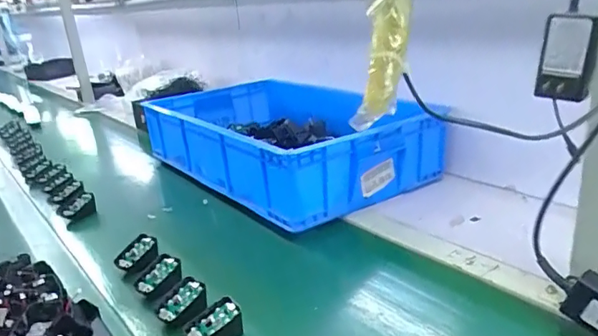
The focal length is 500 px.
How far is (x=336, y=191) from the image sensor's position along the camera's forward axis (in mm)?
863

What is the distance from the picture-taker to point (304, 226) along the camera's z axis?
2.756 ft

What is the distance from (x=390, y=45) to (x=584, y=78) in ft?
1.256

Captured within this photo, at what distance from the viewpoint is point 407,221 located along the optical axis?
88.2cm

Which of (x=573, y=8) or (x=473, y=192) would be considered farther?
(x=473, y=192)

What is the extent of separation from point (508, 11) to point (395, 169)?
364 millimetres

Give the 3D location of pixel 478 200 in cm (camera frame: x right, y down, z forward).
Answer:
(32.1, 5.9, 91.9)

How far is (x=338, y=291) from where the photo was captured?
0.818 metres

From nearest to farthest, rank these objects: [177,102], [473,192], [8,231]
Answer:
[473,192] → [8,231] → [177,102]

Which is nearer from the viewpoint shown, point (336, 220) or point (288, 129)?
point (336, 220)

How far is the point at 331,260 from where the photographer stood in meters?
0.853

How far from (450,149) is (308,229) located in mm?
362

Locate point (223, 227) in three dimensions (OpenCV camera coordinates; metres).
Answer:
(-0.152, 0.120, 0.998)

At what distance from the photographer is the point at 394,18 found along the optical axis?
233 millimetres

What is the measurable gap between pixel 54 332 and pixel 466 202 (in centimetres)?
70.0

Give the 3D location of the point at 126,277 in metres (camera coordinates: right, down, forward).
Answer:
(-0.271, 0.171, 0.773)

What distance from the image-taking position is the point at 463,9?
933 millimetres

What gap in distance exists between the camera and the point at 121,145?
146.3cm

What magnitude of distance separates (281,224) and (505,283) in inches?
13.89

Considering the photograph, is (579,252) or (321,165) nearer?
(579,252)

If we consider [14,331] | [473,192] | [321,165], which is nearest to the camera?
[14,331]

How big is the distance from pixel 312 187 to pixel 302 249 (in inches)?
4.57

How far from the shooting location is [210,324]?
59.9 centimetres
